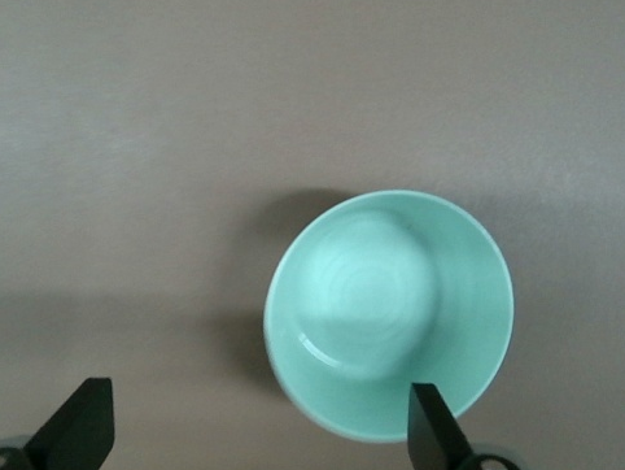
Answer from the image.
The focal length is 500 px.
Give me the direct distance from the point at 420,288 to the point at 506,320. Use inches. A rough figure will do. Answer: 2 inches.
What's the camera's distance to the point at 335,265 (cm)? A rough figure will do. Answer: 27 centimeters.
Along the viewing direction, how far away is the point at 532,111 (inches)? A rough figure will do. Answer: 11 inches.
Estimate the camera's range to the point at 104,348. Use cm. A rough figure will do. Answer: 26 centimeters.
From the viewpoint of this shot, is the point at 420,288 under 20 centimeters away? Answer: No.
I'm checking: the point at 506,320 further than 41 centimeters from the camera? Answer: No.
